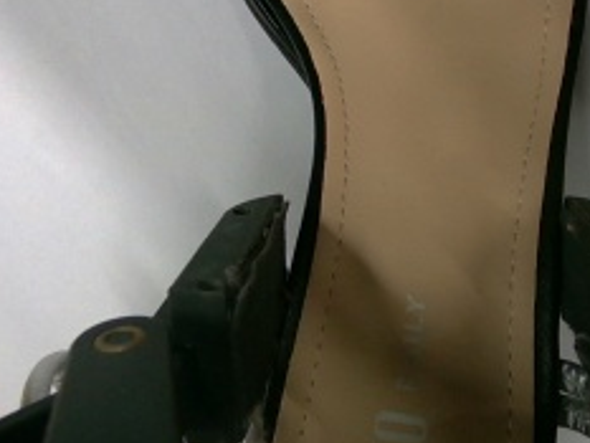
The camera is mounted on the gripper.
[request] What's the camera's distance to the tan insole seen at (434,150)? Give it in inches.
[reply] 3.6
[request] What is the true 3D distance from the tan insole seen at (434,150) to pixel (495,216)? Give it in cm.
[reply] 1.5
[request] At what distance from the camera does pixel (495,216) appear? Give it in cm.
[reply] 8.8
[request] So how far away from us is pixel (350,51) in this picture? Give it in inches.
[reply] 3.8
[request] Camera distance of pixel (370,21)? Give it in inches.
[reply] 3.8
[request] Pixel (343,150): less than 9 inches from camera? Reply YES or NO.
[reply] YES
